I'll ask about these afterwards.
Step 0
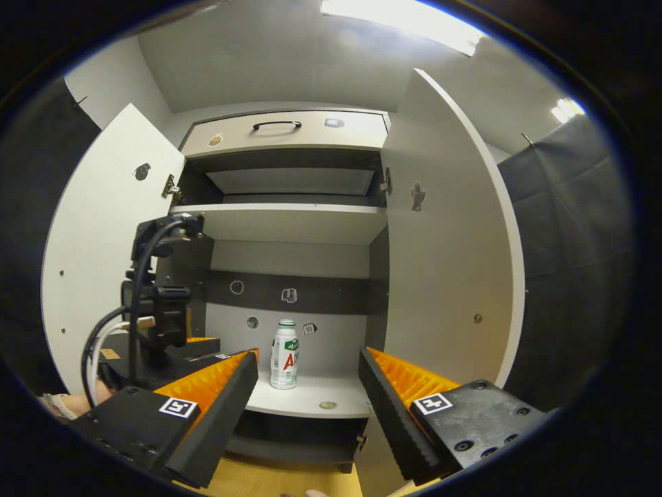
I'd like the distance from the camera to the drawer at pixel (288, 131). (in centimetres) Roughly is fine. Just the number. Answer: 42
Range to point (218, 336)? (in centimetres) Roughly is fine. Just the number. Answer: 54
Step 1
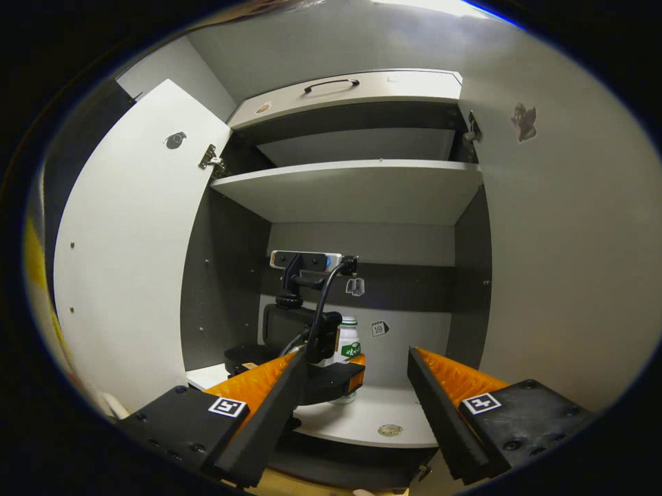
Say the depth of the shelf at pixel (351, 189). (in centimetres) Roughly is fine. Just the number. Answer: 36
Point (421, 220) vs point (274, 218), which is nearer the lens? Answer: point (421, 220)
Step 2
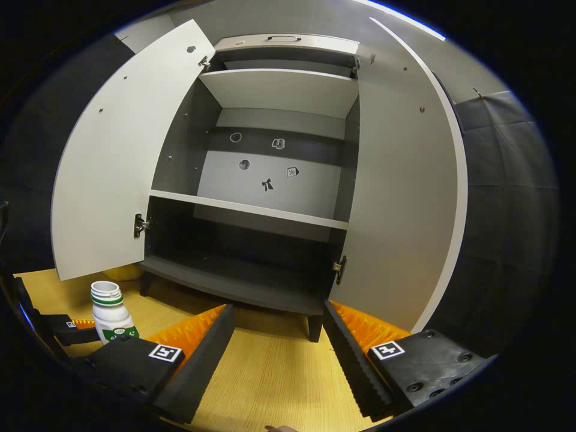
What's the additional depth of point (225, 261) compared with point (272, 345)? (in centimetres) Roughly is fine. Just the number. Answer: 22
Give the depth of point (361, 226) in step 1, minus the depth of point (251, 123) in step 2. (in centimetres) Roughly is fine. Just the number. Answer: -10
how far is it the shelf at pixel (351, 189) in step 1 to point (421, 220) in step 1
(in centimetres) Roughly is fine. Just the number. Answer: 19
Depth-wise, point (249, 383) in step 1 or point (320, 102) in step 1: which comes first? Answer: point (249, 383) in step 1
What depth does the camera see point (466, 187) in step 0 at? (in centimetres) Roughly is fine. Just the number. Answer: 16
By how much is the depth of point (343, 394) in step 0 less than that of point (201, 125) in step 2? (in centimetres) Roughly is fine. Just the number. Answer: 13
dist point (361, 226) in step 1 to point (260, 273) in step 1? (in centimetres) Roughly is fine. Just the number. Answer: 29
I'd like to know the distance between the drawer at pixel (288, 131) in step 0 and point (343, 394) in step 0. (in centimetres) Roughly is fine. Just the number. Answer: 69
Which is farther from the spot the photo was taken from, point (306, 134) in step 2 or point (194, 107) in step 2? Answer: point (306, 134) in step 2
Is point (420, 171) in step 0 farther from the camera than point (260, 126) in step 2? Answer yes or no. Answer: No.
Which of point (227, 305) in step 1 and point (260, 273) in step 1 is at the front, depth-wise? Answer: point (227, 305) in step 1
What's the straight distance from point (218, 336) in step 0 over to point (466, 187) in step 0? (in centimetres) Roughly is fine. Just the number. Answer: 68
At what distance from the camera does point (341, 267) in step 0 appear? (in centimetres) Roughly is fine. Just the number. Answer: 61
